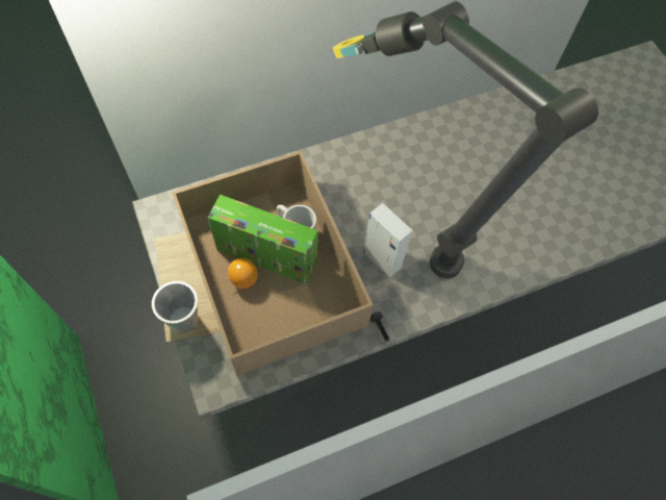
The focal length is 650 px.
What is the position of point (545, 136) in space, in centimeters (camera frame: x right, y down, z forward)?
(29.8, -15.8, 91.3)

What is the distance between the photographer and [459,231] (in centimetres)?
130.0

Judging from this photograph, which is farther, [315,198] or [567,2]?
[567,2]

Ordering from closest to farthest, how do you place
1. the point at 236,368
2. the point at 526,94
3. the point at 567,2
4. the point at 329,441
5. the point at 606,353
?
the point at 329,441 → the point at 526,94 → the point at 606,353 → the point at 236,368 → the point at 567,2

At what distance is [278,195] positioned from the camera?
1.549 meters

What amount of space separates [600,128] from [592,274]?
0.700m

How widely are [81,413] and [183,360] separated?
0.591 metres

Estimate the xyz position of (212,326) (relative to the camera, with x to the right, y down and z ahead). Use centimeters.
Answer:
(-25.8, 16.4, 140.1)

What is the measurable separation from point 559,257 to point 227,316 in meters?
0.768

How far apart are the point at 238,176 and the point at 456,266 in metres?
0.522

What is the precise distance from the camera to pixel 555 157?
163.0cm

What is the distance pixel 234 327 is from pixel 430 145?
26.29 inches

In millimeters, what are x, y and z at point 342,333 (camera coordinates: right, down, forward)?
(21, 179, 1395)

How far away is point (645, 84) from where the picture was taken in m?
1.747

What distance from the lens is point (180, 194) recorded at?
141.6 centimetres

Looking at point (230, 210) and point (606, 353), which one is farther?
point (230, 210)

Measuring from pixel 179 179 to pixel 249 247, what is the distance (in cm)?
71.3

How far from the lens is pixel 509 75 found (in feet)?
3.213

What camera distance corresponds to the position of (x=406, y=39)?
1203 mm

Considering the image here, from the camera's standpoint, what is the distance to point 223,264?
1.465 meters

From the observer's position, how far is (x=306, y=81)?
1.840 m

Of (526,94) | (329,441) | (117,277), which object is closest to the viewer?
(329,441)
